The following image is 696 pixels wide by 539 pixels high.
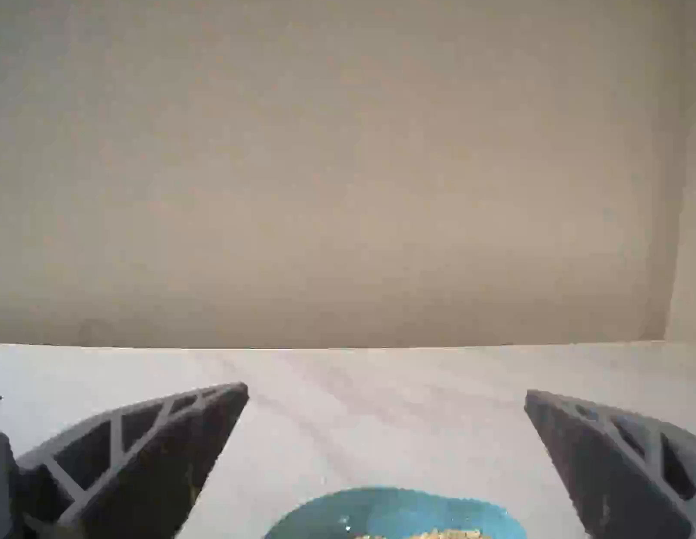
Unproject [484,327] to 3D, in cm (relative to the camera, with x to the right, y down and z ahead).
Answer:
(37.8, 16.2, 113.7)

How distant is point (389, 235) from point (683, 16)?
1184mm

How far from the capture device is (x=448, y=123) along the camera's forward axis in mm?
1032

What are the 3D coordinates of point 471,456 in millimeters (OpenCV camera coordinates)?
(160, 246, 525)

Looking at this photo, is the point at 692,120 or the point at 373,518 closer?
the point at 373,518

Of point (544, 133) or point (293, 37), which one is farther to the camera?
point (544, 133)

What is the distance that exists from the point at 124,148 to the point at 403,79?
0.67 meters

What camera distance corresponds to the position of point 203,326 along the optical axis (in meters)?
1.03

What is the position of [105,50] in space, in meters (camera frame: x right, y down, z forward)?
(-0.555, -0.495, 0.898)

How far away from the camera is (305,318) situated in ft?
3.48

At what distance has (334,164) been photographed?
1010 millimetres

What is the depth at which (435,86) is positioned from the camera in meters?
1.01

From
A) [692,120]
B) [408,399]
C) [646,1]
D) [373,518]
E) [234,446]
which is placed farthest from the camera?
[692,120]

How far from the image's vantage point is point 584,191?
43.96 inches

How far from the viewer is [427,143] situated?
103.4 centimetres

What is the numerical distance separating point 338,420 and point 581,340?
3.026 ft

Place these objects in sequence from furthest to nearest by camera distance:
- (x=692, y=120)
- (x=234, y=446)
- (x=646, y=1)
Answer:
(x=692, y=120), (x=646, y=1), (x=234, y=446)

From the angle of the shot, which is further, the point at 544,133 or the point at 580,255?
the point at 580,255

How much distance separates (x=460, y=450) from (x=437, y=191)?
687 millimetres

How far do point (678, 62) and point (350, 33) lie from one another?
102.2cm

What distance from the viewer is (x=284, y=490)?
456 millimetres

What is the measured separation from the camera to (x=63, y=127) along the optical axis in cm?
91.2

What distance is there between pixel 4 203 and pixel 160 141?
40.6 centimetres
